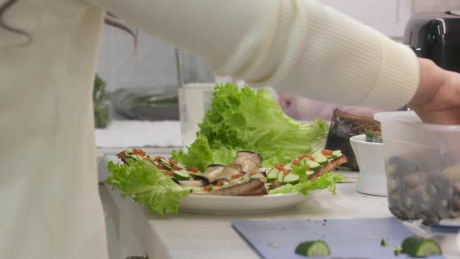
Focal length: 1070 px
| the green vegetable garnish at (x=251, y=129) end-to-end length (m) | 0.3 |
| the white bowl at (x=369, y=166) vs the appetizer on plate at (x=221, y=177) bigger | appetizer on plate |
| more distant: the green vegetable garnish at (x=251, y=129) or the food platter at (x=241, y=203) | green vegetable garnish |
